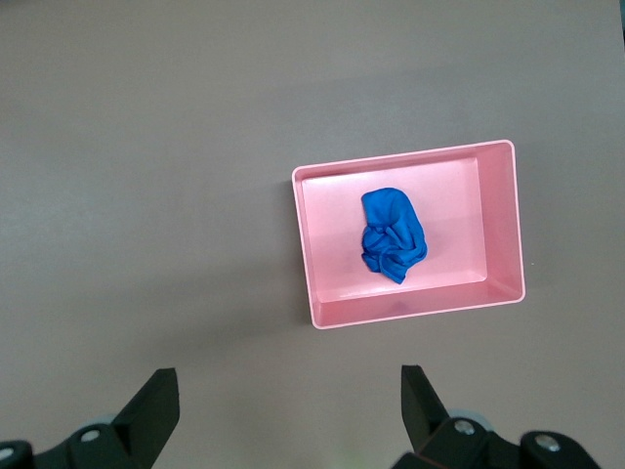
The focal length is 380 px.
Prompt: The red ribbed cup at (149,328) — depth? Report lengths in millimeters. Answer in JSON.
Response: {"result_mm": null}

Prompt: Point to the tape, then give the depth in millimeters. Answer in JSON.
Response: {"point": null, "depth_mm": null}

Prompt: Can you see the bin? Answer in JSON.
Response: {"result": true}

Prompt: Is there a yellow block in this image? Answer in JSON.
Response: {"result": false}

